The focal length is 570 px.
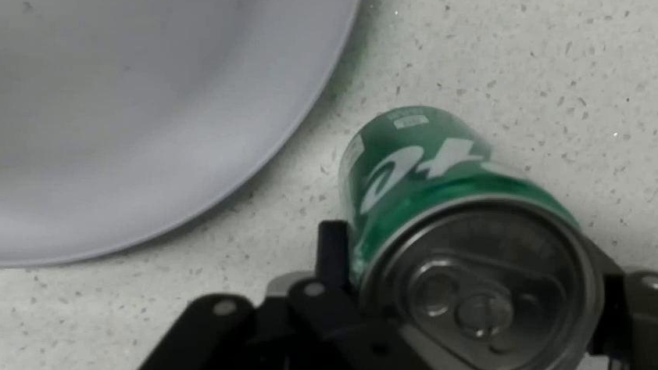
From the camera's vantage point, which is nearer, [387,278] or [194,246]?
[387,278]

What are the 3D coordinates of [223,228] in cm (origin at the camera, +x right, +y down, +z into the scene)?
(-4.3, 1.8, 23.4)

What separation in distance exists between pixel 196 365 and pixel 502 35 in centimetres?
17.2

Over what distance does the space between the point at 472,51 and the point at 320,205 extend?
0.278 feet

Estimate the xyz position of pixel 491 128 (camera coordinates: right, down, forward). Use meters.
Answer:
(0.066, -0.023, 0.230)

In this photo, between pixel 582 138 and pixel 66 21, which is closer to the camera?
pixel 66 21

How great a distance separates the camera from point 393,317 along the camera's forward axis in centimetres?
12.7

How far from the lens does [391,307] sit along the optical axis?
12.6cm

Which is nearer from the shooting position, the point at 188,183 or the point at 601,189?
the point at 188,183

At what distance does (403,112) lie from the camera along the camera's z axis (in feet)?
0.67

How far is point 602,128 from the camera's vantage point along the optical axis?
23.4 cm

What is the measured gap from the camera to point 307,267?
0.24 m

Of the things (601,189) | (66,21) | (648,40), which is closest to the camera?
(66,21)

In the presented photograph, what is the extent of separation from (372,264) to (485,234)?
26 mm

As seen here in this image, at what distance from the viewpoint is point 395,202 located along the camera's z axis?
13.2cm

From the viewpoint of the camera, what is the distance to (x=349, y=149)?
208mm

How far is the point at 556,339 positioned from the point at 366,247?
1.91 inches

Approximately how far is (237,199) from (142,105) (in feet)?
0.17

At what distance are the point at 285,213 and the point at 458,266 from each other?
0.12 meters

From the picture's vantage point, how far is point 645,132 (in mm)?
237

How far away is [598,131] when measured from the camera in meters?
0.23

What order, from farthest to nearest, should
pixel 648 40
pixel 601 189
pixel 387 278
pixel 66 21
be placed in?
pixel 601 189, pixel 648 40, pixel 66 21, pixel 387 278

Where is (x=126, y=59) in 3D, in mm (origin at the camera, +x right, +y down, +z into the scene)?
(-72, -45, 207)
